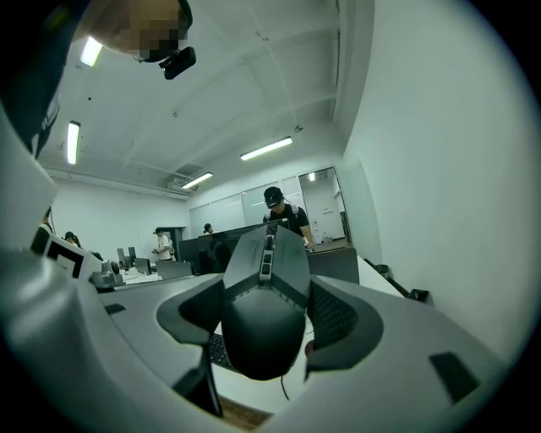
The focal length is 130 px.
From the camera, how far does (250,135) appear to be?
2938 mm

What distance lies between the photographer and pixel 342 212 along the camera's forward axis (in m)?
2.795

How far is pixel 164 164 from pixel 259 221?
333.1 centimetres

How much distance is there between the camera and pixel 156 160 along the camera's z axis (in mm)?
2691

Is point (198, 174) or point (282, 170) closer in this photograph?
point (282, 170)

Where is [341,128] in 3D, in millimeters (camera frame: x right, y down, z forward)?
(1652, -1978, 2366)

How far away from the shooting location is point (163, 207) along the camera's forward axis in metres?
3.633

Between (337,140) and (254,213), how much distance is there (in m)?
2.783

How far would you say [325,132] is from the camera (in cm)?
271.6

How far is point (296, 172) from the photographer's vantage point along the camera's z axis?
9.803 feet

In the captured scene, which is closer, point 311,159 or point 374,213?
point 374,213

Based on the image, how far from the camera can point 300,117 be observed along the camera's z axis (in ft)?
8.404

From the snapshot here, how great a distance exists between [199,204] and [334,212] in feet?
13.845

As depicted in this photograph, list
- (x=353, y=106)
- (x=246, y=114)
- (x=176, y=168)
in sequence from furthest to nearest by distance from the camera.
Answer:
1. (x=176, y=168)
2. (x=246, y=114)
3. (x=353, y=106)

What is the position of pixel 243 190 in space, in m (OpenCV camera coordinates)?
(-0.749, -0.661, 3.484)

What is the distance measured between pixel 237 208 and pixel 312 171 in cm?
219.6

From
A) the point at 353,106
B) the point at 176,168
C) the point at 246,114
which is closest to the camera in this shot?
the point at 353,106

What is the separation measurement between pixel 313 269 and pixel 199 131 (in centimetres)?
335.1

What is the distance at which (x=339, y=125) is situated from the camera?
8.023 feet

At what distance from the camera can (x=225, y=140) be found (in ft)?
9.543

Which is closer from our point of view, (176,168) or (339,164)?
(339,164)

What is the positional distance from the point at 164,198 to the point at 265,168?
3647mm

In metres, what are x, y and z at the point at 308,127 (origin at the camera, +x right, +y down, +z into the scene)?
(0.996, -2.268, 2.870)
